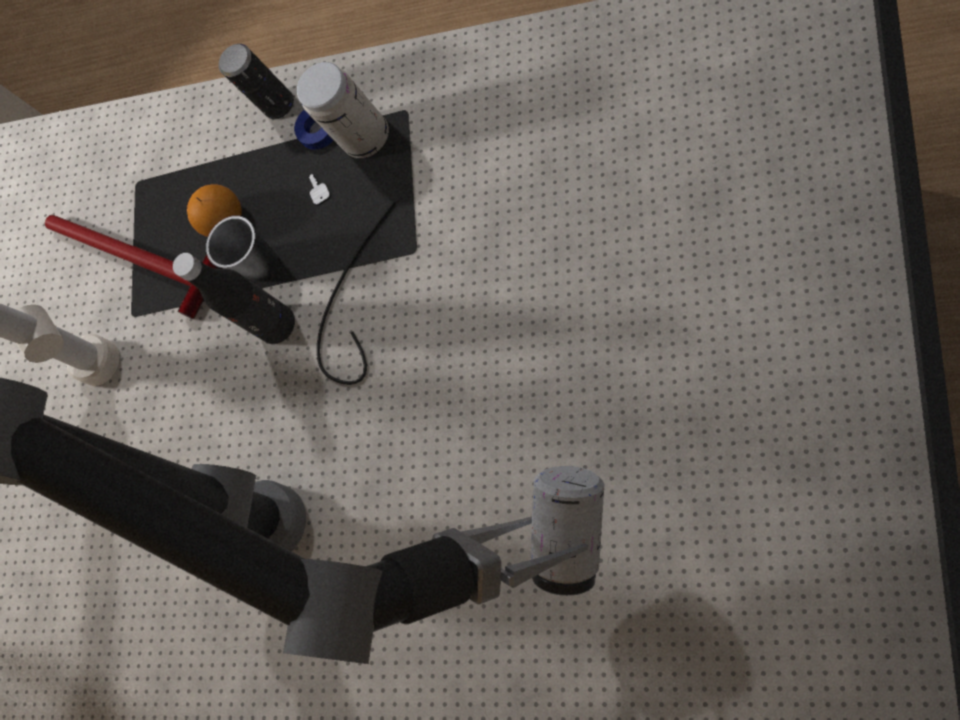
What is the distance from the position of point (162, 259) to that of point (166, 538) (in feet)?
2.459

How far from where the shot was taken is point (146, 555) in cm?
155.6

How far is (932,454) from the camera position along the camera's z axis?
1142mm

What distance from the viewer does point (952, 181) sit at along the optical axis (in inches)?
81.82

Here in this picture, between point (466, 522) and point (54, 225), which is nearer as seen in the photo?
point (466, 522)

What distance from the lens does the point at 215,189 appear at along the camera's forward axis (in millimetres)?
1624

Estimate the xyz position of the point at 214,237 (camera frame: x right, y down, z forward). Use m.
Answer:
(-0.374, -0.172, 1.580)

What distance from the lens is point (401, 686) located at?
1.376 m

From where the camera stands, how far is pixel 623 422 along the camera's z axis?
1.379 metres

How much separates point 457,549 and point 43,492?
15.41 inches

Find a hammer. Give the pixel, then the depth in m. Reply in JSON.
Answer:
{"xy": [131, 256], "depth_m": 1.692}

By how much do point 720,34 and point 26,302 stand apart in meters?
1.124

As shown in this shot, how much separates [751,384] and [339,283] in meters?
0.587

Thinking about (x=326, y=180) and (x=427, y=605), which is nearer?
(x=427, y=605)

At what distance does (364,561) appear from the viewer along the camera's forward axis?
1.442m

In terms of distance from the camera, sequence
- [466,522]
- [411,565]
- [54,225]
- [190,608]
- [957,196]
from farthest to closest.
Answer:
[957,196] → [54,225] → [190,608] → [466,522] → [411,565]

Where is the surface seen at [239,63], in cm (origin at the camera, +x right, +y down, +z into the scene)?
(-34.0, -41.9, 158.7)

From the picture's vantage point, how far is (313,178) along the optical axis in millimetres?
1646
